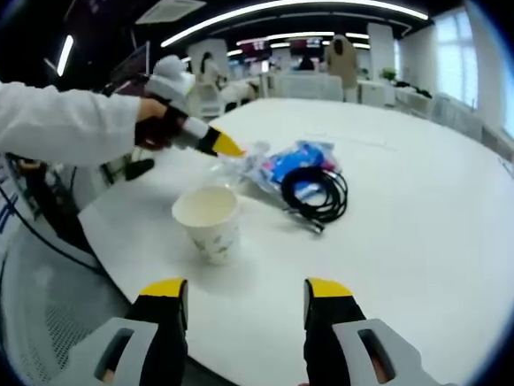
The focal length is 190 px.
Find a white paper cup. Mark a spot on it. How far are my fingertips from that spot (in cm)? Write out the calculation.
Where the fingertips would meet: at (257, 272), depth ~ 12.8 cm
White paper cup: at (206, 211), depth ~ 22.2 cm
Ahead = object depth - fingertip depth = 22.2 - 12.8 = 9.4 cm
Right of the fingertips ~ -5.3 cm
Down from the fingertips ~ -3.7 cm
Distance = sqrt(ahead**2 + right**2 + down**2) = sqrt(9.4**2 + (-5.3)**2 + (-3.7)**2) = 11.4 cm
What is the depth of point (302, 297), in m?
0.172
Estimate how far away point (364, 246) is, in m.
0.202
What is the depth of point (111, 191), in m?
0.446
